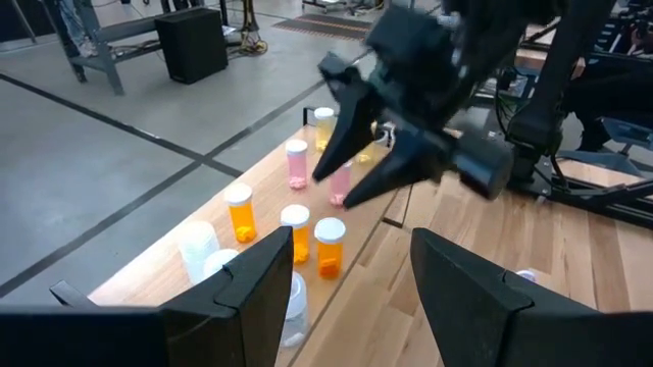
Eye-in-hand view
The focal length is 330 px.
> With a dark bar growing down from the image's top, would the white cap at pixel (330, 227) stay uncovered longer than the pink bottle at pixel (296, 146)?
yes
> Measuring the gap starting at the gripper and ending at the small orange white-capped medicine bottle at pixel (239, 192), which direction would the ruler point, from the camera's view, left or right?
left
